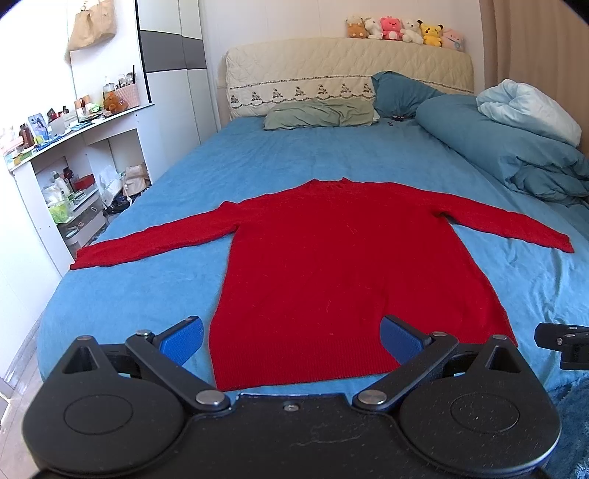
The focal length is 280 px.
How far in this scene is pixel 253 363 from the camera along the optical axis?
279 mm

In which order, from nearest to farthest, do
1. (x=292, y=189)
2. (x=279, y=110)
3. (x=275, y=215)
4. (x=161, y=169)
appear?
(x=275, y=215) < (x=292, y=189) < (x=161, y=169) < (x=279, y=110)

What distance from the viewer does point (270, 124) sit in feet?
4.53

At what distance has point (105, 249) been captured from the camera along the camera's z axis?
0.49m

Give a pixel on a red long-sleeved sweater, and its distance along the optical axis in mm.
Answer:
[349, 265], 403 mm

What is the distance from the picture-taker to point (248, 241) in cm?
47.8

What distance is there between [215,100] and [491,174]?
185.3cm

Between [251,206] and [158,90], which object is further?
[158,90]

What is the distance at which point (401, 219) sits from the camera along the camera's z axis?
1.688 ft

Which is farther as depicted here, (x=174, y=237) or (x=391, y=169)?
(x=391, y=169)

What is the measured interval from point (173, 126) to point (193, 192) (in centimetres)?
78.1

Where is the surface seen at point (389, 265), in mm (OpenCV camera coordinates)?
(147, 12, 399)

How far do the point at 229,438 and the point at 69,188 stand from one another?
147.4 centimetres

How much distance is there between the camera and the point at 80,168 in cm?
101.7

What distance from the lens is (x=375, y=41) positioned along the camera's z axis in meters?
1.34

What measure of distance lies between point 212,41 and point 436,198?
1.98 m

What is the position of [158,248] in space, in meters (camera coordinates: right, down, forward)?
(-0.258, -0.018, 0.483)

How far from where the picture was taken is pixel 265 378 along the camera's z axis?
263mm
